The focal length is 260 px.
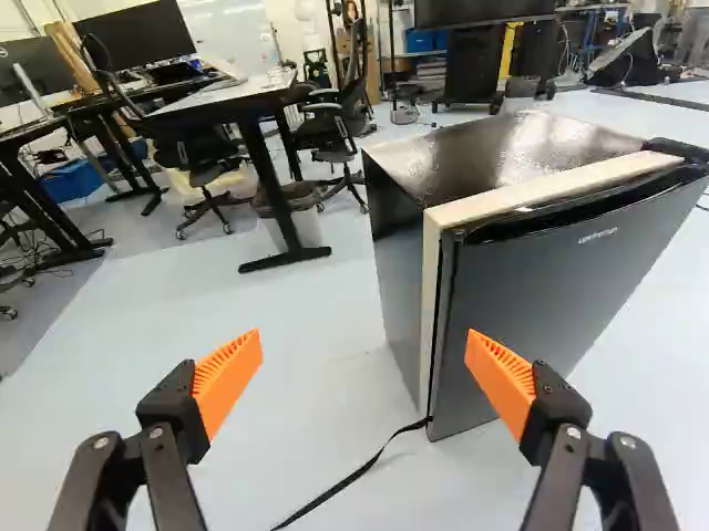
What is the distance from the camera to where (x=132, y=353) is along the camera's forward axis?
1260 millimetres

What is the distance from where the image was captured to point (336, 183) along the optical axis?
219.8cm

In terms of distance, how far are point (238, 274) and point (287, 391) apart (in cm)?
86.6

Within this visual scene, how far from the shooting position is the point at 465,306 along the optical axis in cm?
41.1

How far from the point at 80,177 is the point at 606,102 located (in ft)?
22.084

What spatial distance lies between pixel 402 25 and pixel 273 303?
4681 millimetres

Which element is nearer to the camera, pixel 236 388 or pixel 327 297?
pixel 236 388

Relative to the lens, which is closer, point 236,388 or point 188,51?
point 236,388

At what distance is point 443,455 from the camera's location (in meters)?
0.812

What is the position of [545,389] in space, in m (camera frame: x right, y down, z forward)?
(0.082, 0.052, 0.119)

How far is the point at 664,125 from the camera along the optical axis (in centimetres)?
258.0

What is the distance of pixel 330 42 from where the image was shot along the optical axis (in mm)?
3125

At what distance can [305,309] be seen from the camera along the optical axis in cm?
132.0

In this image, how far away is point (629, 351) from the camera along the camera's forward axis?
38.55 inches

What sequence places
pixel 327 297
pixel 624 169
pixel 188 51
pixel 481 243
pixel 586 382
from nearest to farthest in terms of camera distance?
pixel 481 243 < pixel 624 169 < pixel 586 382 < pixel 327 297 < pixel 188 51

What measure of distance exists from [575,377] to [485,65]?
4066mm

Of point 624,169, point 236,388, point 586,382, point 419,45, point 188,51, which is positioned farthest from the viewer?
point 419,45

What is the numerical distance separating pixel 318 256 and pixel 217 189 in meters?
1.550

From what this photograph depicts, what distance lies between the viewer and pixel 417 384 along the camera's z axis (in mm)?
801

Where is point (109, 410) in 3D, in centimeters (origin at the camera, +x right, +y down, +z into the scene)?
(-105.4, 55.4, 105.5)

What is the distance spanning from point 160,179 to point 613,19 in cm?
723.5

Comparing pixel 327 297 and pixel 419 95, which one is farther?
pixel 419 95

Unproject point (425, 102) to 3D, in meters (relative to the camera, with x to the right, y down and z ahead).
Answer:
(0.957, -2.769, 4.179)
